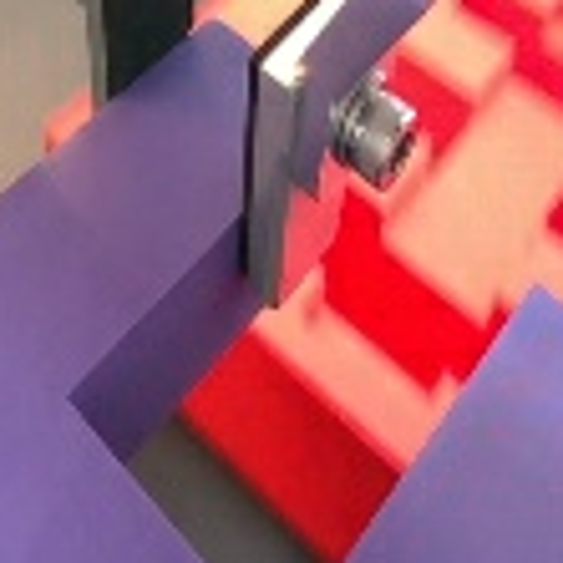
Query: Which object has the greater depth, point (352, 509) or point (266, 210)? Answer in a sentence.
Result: Ranking point (352, 509) and point (266, 210) by depth, the farther comes out as point (352, 509).
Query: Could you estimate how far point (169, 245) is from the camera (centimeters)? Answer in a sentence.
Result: From the viewpoint of this photo, point (169, 245) is 13.6 centimeters away.
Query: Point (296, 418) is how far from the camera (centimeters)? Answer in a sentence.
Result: Along the camera's viewing axis, point (296, 418) is 23.3 centimeters out.
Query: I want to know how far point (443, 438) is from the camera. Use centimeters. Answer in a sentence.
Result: The camera's distance to point (443, 438) comes out to 12.6 centimeters.
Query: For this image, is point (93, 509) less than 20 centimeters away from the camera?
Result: Yes
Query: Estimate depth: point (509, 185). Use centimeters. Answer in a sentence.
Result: The depth at point (509, 185) is 30.4 centimeters.
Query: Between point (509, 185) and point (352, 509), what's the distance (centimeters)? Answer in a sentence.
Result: The Euclidean distance from point (509, 185) to point (352, 509) measures 12.0 centimeters.
